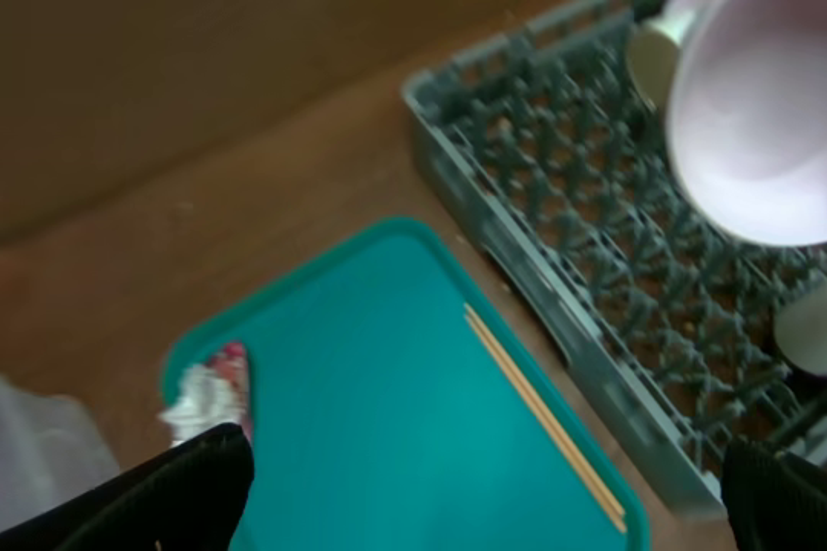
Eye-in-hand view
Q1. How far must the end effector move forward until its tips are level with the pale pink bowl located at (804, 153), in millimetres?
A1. Around 216 millimetres to go.

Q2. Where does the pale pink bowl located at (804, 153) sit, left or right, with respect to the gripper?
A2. It's right for the pale pink bowl located at (804, 153).

